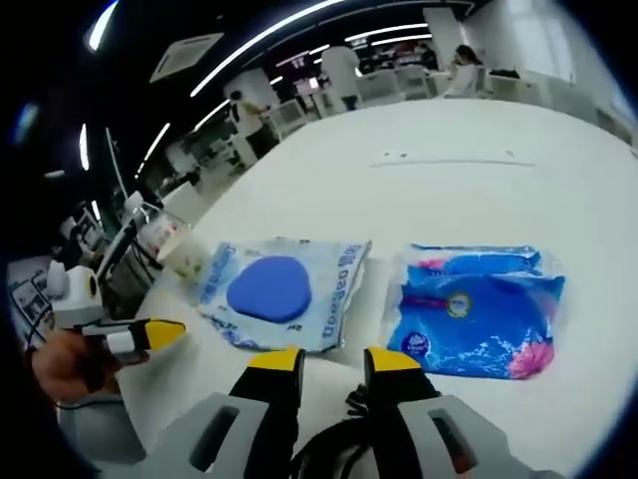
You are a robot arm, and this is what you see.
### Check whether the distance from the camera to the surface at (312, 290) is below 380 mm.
yes

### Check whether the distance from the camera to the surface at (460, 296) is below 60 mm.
no

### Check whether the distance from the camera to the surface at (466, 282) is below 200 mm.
yes

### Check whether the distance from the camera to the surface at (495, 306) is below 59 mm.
no

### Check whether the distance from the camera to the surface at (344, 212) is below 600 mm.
yes

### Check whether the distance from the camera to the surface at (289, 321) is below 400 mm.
yes

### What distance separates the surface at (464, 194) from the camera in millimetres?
214 mm

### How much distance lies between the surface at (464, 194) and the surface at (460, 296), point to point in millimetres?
152 mm

